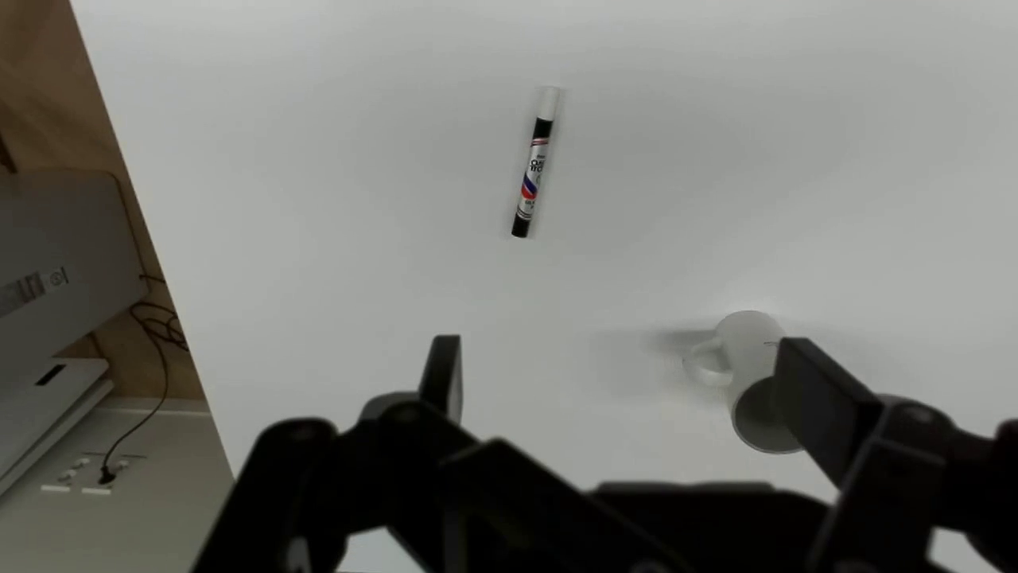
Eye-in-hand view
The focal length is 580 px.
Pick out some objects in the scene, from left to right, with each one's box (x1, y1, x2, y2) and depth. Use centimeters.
- white power strip: [40, 452, 146, 496]; 141.4 cm
- black cable: [99, 275, 189, 484]; 161.2 cm
- white mug: [683, 310, 802, 454]; 52.3 cm

